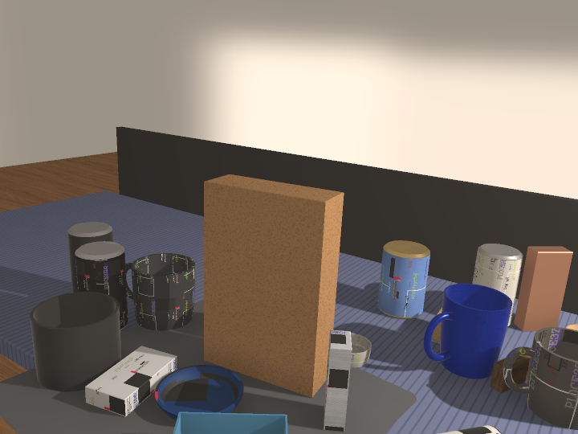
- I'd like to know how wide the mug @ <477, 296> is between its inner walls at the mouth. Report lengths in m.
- 0.081 m
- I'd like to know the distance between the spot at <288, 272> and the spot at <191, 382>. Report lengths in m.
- 0.188 m
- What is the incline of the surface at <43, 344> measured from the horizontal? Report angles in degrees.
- 90 deg
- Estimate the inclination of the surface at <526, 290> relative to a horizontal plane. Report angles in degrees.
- 89 deg
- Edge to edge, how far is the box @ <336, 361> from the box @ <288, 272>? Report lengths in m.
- 0.021 m
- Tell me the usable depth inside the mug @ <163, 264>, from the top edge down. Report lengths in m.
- 0.080 m
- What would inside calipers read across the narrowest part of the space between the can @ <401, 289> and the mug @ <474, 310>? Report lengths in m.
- 0.090 m
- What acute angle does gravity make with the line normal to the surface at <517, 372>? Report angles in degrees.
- 90 deg
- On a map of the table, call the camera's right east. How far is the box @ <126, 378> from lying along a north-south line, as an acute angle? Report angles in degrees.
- 22 deg
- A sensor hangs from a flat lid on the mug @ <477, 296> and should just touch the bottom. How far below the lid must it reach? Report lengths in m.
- 0.094 m
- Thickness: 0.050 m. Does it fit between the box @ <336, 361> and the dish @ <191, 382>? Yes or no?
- yes
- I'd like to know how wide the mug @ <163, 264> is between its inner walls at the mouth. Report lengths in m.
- 0.086 m
